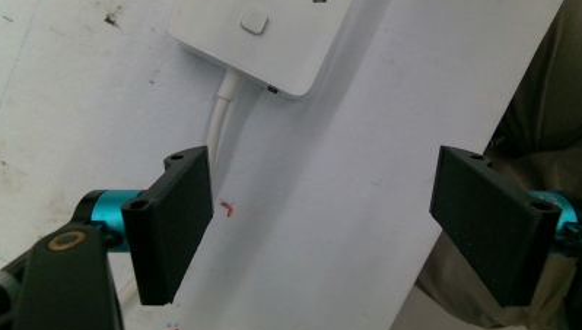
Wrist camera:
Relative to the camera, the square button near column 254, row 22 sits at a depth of 0.169 m.
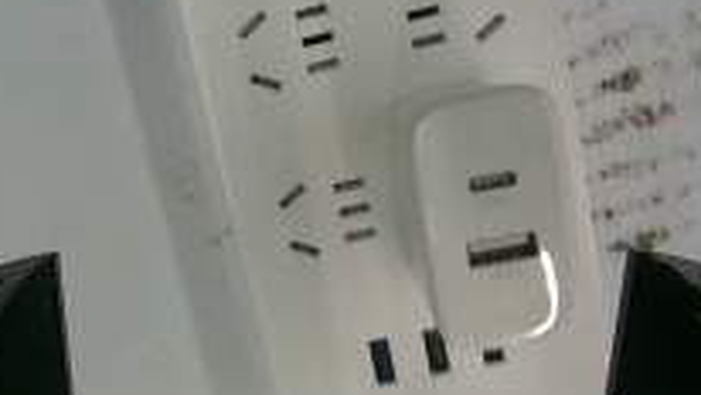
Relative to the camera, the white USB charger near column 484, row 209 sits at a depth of 0.179 m.
